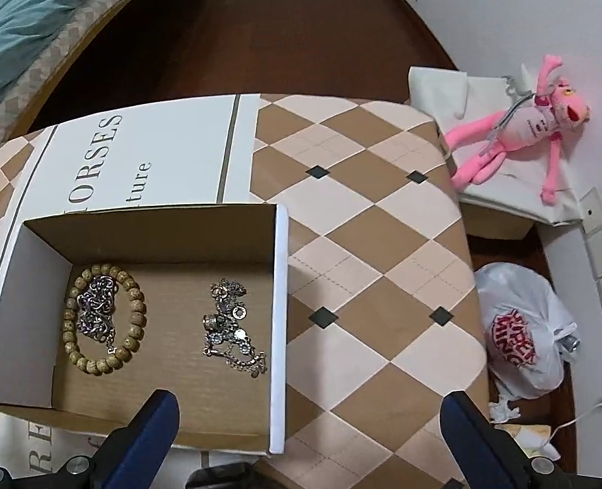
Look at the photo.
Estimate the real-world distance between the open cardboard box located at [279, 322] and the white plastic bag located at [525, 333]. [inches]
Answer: 20.2 in.
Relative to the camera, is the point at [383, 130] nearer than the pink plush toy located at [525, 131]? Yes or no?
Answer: Yes.
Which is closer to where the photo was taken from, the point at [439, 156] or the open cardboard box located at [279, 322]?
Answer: The open cardboard box located at [279, 322].
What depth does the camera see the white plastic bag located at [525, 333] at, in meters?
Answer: 0.461 m.
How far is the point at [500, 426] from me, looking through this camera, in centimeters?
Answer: 50.7 cm.
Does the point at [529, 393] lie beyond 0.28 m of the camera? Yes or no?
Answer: Yes.
